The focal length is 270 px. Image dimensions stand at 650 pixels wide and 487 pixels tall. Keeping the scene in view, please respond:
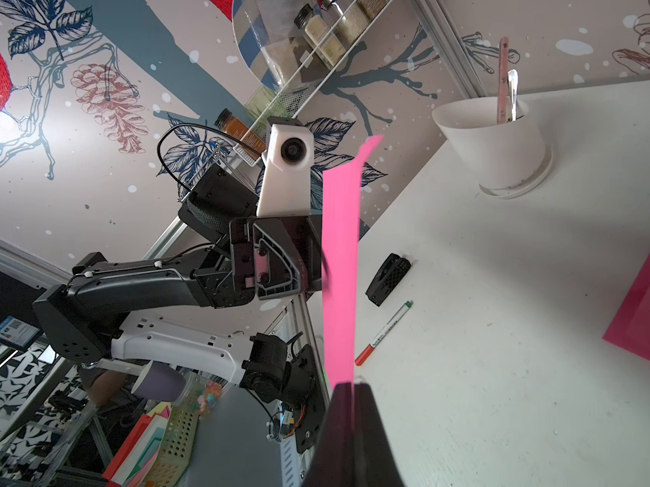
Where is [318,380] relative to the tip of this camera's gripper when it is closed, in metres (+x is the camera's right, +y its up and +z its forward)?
(-0.019, -0.203, 0.451)

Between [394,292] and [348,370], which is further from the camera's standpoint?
[394,292]

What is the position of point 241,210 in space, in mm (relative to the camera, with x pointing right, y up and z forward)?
(-91, 35, 314)

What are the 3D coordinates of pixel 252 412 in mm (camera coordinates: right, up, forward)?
(-166, -372, 668)

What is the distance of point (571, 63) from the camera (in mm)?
482

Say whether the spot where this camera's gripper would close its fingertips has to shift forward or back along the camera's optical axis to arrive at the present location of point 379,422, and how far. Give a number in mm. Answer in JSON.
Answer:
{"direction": "back", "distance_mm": 21}

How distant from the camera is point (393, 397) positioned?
407 millimetres

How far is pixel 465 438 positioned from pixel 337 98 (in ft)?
2.29

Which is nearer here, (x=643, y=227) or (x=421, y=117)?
(x=643, y=227)

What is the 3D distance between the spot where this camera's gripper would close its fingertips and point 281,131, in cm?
19.3

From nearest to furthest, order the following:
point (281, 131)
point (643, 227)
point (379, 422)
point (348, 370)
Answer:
point (379, 422) → point (348, 370) → point (281, 131) → point (643, 227)

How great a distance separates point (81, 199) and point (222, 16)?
1.625 ft

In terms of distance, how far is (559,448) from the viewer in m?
0.24

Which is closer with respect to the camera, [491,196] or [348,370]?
[348,370]

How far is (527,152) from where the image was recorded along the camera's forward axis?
384 mm

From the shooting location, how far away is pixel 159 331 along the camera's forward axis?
0.45 m

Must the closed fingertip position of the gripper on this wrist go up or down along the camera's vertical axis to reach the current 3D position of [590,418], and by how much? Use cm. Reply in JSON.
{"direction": "down", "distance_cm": 10.4}

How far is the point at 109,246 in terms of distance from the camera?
71.5cm

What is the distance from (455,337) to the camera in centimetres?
38.2

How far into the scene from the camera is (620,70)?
42.4 centimetres

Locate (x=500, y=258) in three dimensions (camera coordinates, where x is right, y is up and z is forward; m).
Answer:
(0.269, -0.022, 0.395)

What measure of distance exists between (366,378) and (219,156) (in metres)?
0.57

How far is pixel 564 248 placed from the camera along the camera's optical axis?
0.33 meters

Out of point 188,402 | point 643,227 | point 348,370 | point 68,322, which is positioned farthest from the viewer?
point 188,402

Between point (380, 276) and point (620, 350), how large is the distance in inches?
13.87

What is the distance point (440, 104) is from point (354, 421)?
85.7 centimetres

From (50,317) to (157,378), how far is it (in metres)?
0.47
